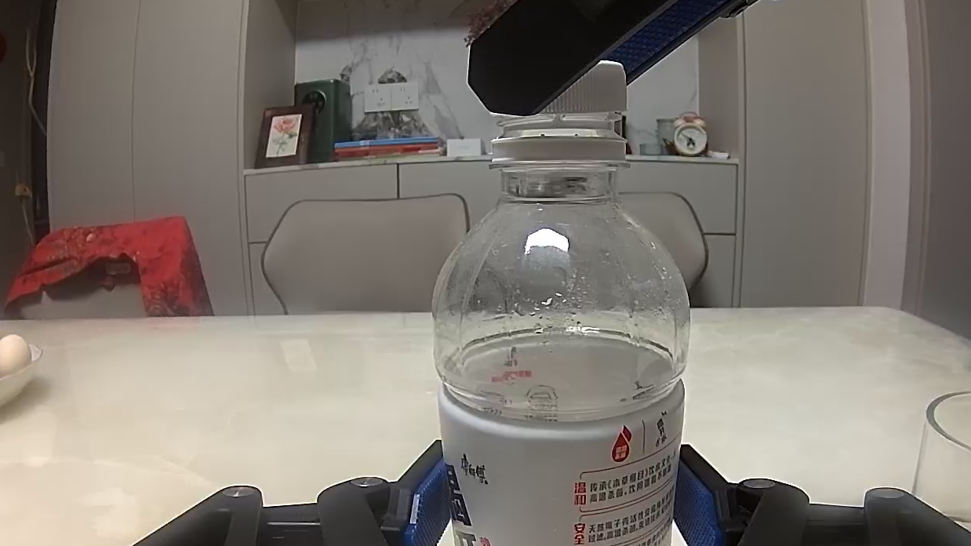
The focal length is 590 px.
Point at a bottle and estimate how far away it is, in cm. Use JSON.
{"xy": [559, 303], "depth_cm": 10.5}
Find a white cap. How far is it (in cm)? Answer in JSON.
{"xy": [576, 126], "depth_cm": 10.8}
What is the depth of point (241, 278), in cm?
135.6
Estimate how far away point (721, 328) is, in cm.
62.3
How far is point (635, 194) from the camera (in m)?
1.288
